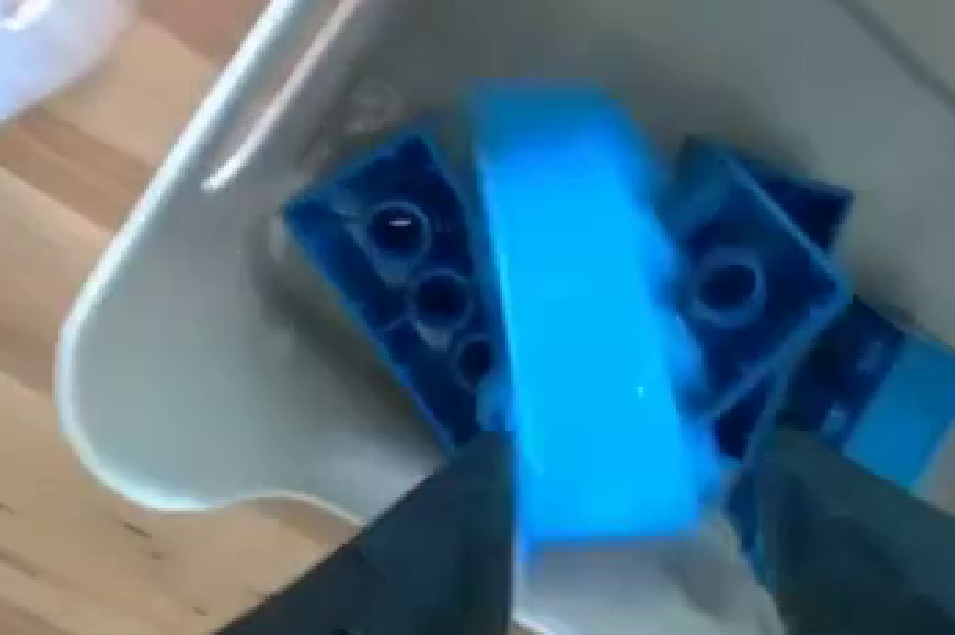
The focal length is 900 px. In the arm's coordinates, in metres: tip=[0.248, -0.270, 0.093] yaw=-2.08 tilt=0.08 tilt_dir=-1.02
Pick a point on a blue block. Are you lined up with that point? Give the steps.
Blue block: pixel (586, 352)
Where the gripper would land: (647, 464)
Error right in the picture ≈ -0.006 m
Error up in the picture ≈ 0.011 m
Picture right, in the arm's axes = (cos(yaw), sin(yaw)) = (cos(-2.08), sin(-2.08)) = (-0.487, -0.873)
Picture up, in the arm's axes = (-sin(yaw), cos(yaw)) = (0.873, -0.487)
Move = error right · picture right + error up · picture up = -0.006 · (-0.487, -0.873) + 0.011 · (0.873, -0.487) = (0.013, 0.000) m
New position = tip + move = (0.248, -0.270) + (0.013, 0.000) = (0.261, -0.270) m
Length of the move = √(0.013² + 0.000²) = 0.013 m
Lined up (within 0.02 m)? 0.013 < 0.02, so yes
